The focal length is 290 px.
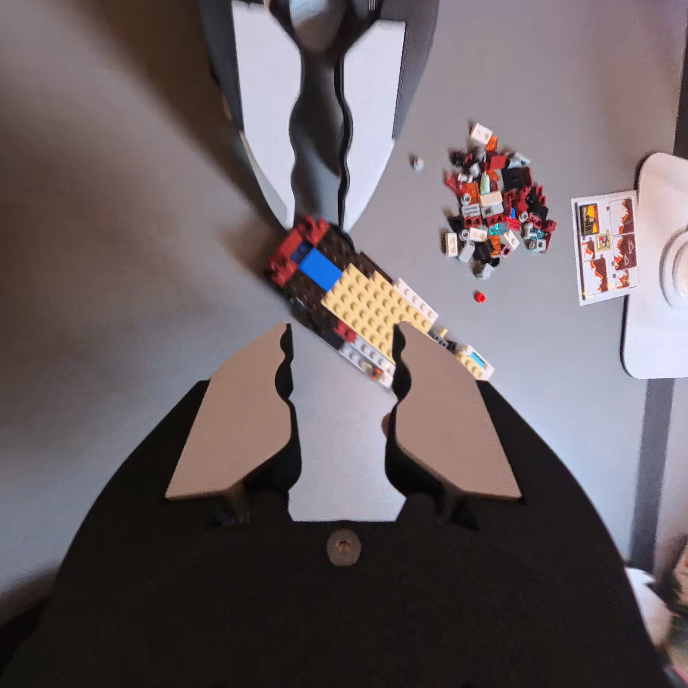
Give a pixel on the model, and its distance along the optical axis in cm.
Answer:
[372,301], 19.4 cm

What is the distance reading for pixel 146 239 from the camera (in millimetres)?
167

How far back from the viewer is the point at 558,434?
277 mm

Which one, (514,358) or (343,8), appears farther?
(514,358)

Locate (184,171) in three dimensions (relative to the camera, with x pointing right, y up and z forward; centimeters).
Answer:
(-9.4, 10.2, 17.1)

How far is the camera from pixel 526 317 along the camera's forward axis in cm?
25.5

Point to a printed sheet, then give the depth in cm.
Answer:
[604,246], 27.6 cm

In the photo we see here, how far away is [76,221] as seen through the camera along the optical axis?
157 mm

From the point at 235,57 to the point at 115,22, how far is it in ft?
0.342

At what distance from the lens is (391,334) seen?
199 mm

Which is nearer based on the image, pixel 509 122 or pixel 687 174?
pixel 509 122

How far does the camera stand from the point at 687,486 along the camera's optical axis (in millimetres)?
348

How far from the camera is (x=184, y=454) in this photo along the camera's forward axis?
0.069m

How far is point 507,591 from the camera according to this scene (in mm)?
44

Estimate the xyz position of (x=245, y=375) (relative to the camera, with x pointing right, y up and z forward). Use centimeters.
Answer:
(-3.2, -1.0, 9.4)

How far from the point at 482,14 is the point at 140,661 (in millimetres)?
374

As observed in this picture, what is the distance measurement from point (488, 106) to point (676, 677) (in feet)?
1.949

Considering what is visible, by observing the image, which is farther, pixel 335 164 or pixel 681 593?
pixel 681 593

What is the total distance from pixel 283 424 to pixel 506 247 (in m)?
0.242
